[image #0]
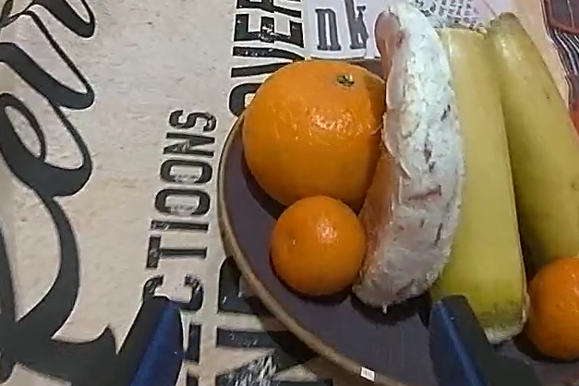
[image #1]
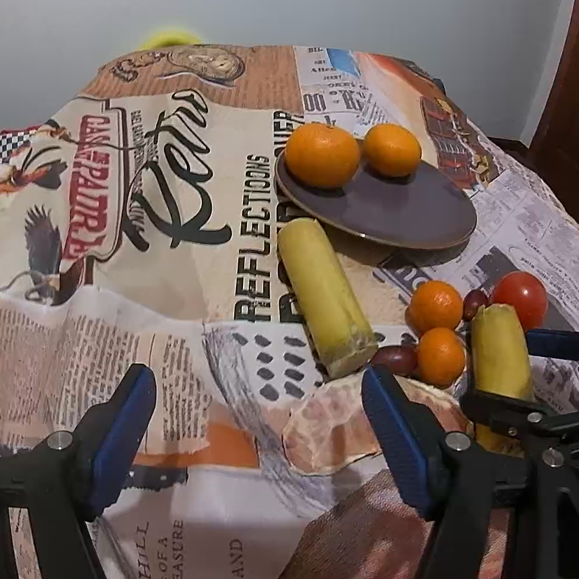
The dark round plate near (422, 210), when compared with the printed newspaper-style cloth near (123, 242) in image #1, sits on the right.
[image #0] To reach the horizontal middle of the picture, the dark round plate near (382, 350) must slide left.
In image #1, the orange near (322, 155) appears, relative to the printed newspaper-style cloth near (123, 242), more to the right.
